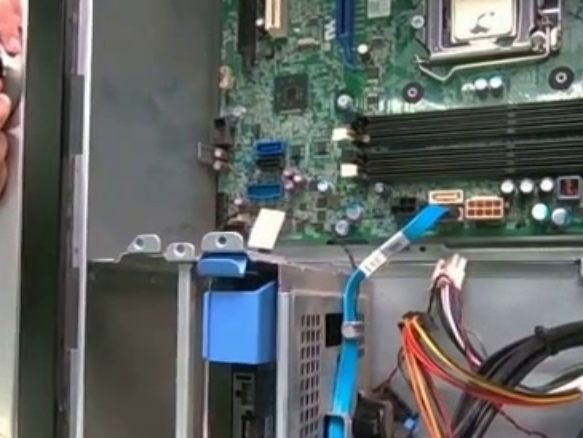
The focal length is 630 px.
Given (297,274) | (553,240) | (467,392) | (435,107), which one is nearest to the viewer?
(297,274)

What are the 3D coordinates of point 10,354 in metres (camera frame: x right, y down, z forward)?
(-0.214, 0.102, 0.465)

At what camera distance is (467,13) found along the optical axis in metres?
0.353

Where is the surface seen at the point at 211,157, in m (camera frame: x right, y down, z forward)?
(-0.049, -0.037, 0.394)

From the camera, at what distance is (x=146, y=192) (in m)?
0.335

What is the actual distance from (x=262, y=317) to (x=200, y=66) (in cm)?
21.1

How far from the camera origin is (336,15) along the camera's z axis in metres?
0.377

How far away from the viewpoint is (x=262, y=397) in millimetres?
232

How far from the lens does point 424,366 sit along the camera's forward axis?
29.1 centimetres

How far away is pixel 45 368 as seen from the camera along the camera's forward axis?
0.781 ft

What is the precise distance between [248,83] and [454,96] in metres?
0.125

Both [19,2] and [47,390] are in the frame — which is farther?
[19,2]

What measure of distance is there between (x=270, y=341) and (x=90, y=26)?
0.473 ft

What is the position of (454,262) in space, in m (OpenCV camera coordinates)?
(0.088, 0.024, 0.343)

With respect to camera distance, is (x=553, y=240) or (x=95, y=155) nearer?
(x=95, y=155)

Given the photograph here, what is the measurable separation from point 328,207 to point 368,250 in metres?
0.034

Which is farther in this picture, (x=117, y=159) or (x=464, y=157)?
(x=464, y=157)

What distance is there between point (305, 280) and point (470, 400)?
3.99 inches

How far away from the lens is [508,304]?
0.340 meters

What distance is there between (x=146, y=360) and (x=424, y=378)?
0.142 meters

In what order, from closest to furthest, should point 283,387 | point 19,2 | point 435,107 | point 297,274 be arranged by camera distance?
1. point 283,387
2. point 297,274
3. point 435,107
4. point 19,2

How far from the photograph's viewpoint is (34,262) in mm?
246

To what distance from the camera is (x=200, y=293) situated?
24.7 centimetres
